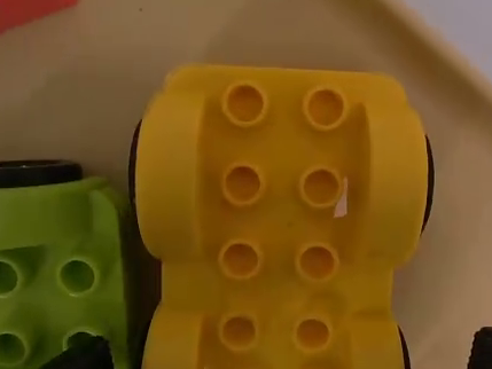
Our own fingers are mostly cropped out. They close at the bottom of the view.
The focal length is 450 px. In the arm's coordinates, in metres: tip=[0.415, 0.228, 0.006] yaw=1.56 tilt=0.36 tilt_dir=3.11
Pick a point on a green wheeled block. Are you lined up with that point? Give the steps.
Green wheeled block: at (40, 311)
Going straight down, the gripper lands at: (291, 351)
Gap right in the image ≈ -0.054 m
Gap up in the image ≈ 0.009 m
Image right, in the arm's axes = (cos(yaw), sin(yaw)) = (cos(1.56), sin(1.56)) = (0.011, 1.000)
Image up, in the arm's axes = (-sin(yaw), cos(yaw)) = (-1.000, 0.011)
Move = gap right × image right + gap up × image up = -0.054 × (0.011, 1.000) + 0.009 × (-1.000, 0.011) = (-0.010, -0.054) m
Goal = tip + move = (0.415, 0.228) + (-0.010, -0.054) = (0.405, 0.174) m
Length of the move = √((-0.010)² + (-0.054)²) = 0.055 m
Lined up (within 0.02 m)? 0.055 ≥ 0.02, so no
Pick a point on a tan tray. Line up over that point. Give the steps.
Tan tray: at (486, 226)
Going straight down, the gripper lands at: (291, 351)
Gap right in the image ≈ 0.053 m
Gap up in the image ≈ 0.023 m
Image right, in the arm's axes = (cos(yaw), sin(yaw)) = (cos(1.56), sin(1.56)) = (0.011, 1.000)
Image up, in the arm's axes = (-sin(yaw), cos(yaw)) = (-1.000, 0.011)
Move = gap right × image right + gap up × image up = 0.053 × (0.011, 1.000) + 0.023 × (-1.000, 0.011) = (-0.022, 0.053) m
Goal = tip + move = (0.415, 0.228) + (-0.022, 0.053) = (0.393, 0.281) m
Length of the move = √((-0.022)² + 0.053²) = 0.057 m
Lined up before the move (within 0.02 m)? 0.057 ≥ 0.02, so no
